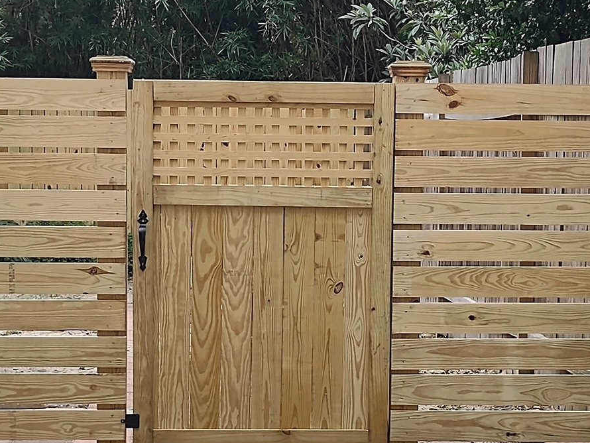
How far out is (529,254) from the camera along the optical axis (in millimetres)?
4642

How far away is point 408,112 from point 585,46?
1.52m

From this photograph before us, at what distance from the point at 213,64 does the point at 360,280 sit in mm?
8813

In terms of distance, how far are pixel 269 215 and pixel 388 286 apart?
64 cm

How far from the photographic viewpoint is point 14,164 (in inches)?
178

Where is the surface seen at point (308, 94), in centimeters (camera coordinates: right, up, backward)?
(6, 57, -456)

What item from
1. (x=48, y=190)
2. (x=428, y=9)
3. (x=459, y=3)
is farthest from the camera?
(x=428, y=9)

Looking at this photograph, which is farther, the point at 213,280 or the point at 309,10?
the point at 309,10

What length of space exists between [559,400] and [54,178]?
252cm

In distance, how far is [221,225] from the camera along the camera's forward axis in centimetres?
464

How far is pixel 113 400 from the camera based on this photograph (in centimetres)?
463

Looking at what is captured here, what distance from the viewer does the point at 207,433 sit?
4.66 meters

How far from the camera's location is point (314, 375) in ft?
15.4

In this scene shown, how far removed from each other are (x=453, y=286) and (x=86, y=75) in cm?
949

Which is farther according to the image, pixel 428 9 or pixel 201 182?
pixel 428 9

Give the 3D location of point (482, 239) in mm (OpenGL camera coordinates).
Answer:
(857, -80, -4643)

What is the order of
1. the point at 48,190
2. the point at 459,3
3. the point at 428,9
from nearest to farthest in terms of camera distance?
the point at 48,190 < the point at 459,3 < the point at 428,9

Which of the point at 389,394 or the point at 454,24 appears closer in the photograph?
the point at 389,394

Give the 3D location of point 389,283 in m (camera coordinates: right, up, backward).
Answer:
(0.43, -0.28, -4.68)

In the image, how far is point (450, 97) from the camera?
455cm

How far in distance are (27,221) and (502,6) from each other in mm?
5116

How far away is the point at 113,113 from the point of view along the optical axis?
4549mm

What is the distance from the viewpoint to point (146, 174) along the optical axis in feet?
15.0
